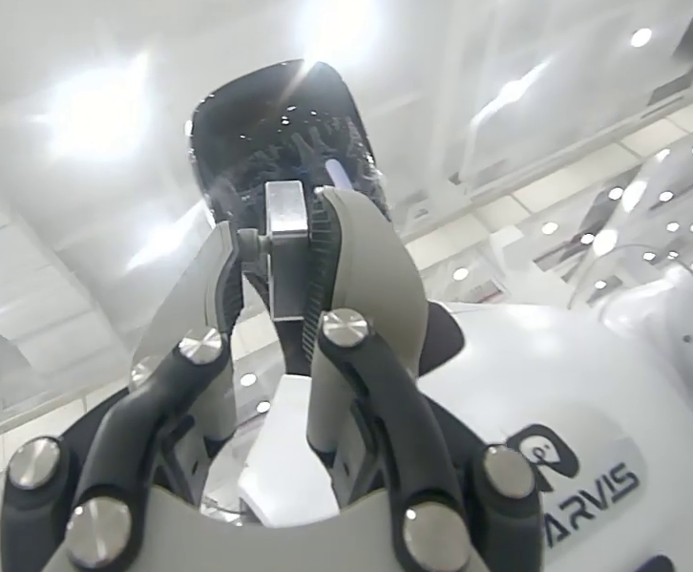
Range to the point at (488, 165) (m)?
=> 6.06 m
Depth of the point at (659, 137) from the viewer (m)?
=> 6.09 m
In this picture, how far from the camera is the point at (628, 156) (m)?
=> 6.11 m
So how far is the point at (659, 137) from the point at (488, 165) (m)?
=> 2.06 m
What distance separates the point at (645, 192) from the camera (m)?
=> 6.32 m
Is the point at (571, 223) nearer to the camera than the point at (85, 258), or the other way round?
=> The point at (85, 258)
